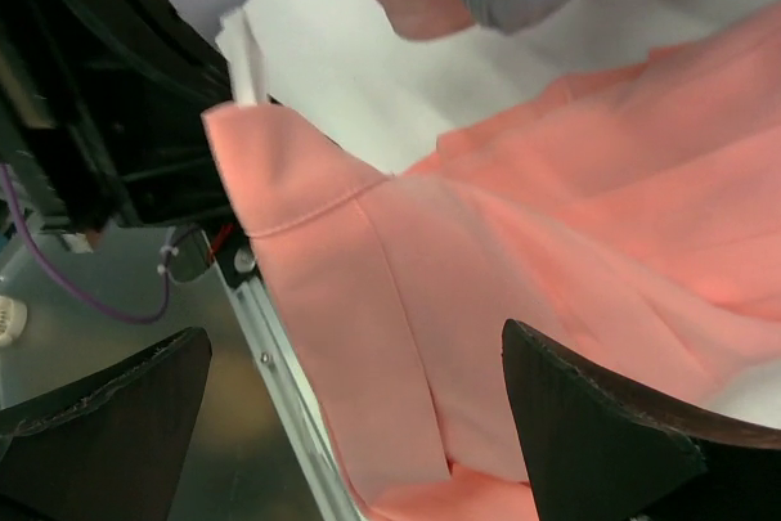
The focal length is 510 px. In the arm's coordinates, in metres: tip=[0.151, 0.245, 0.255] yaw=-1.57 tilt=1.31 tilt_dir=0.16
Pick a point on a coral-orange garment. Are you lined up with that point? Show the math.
Coral-orange garment: at (605, 212)
Going straight down, the gripper lands at: (544, 411)
Gap right in the image ≈ 0.061 m
Gap up in the image ≈ 0.114 m
Image right, in the arm's axes = (cos(yaw), sin(yaw)) = (cos(-1.57), sin(-1.57)) = (0.001, -1.000)
Image up, in the arm's axes = (-sin(yaw), cos(yaw)) = (1.000, 0.001)
Move = gap right × image right + gap up × image up = 0.061 × (0.001, -1.000) + 0.114 × (1.000, 0.001) = (0.114, -0.061) m
Goal = tip + move = (0.151, 0.245) + (0.114, -0.061) = (0.265, 0.184) m
Distance to move = √(0.114² + (-0.061)²) = 0.129 m
Lined up (within 0.02 m)? 0.129 ≥ 0.02, so no
